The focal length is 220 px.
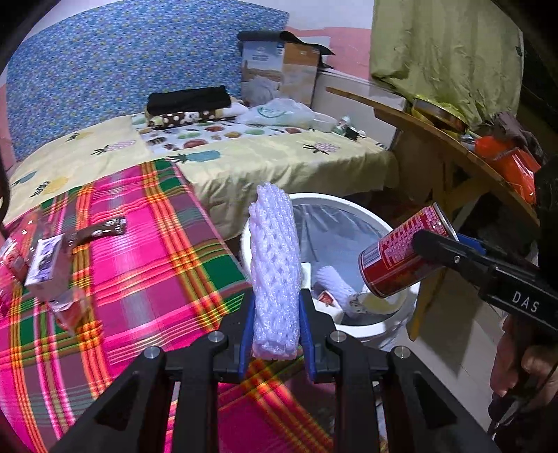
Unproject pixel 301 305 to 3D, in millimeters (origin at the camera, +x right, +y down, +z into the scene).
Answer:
(13, 32, 102)

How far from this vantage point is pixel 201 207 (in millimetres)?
291

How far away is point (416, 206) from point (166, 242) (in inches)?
42.63

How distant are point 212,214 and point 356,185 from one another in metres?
0.61

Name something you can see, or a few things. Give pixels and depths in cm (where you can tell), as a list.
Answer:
- small box [45, 265]
- white foam net sleeve [276, 265]
- white trash bin [370, 218]: 33.3 cm
- bed [244, 153]: 63.7 cm
- wooden table [446, 146]
- can [401, 258]: 14.9 cm

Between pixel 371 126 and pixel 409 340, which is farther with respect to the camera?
pixel 371 126

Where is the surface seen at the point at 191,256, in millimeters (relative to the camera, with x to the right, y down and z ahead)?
(-93, 17, 224)

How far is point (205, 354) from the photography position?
0.220 feet

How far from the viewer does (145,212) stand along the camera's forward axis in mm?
261

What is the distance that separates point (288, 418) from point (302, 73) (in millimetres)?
1401

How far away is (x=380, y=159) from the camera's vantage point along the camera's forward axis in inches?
34.23

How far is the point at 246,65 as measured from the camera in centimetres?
102.8

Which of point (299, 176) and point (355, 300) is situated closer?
point (355, 300)

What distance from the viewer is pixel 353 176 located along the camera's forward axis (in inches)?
31.56

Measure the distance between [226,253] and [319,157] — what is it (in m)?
0.60

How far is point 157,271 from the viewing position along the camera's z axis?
0.20m

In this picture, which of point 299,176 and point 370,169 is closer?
point 299,176

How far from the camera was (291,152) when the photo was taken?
2.308 ft
